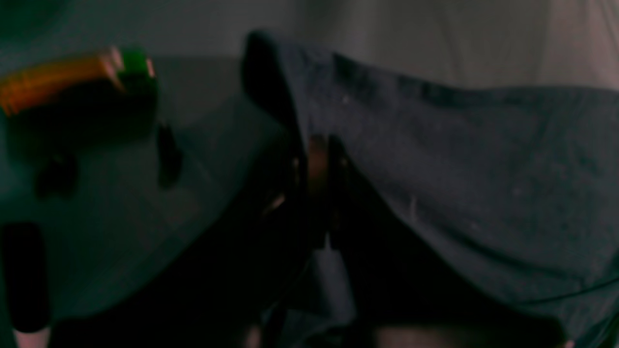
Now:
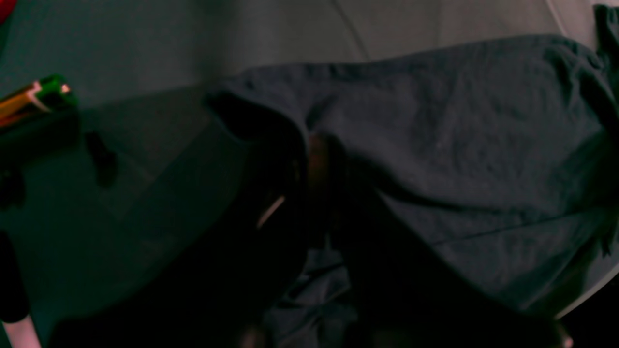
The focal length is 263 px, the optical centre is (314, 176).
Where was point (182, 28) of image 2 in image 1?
[282, 28]
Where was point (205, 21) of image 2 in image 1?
[307, 24]
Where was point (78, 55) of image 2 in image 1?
[172, 41]
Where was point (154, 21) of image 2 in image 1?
[256, 16]
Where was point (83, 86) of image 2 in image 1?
[170, 75]
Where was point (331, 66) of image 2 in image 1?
[426, 91]
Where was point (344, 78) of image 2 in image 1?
[438, 105]
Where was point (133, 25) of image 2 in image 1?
[235, 18]
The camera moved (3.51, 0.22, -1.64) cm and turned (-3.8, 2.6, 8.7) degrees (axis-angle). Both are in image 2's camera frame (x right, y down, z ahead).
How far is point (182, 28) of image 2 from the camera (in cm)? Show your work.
In image 1: (282, 28)
Lens distortion: small
Without the rotation = (282, 28) rotated by (3.8, -2.6, -8.7) degrees = (244, 11)
Disparity in x = 244 − 182 = 62 px
Pixels from centre = 244 − 314 = -70 px
Depth = (focal length × move right − pixels from centre × move ahead) ÷ disparity = (263 × 3.51 − (-70) × (-1.64)) ÷ 62 = (923.13 − 114.8) ÷ 62 = 808.33 ÷ 62 = 13.0 cm
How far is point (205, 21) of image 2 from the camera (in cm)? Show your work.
In image 1: (307, 24)
Lens distortion: small
Without the rotation = (307, 24) rotated by (3.8, -2.6, -8.7) degrees = (269, 3)
Disparity in x = 269 − 205 = 64 px
Pixels from centre = 269 − 314 = -45 px
Depth = (focal length × move right − pixels from centre × move ahead) ÷ disparity = (263 × 3.51 − (-45) × (-1.64)) ÷ 64 = (923.13 − 73.8) ÷ 64 = 849.33 ÷ 64 = 13.3 cm
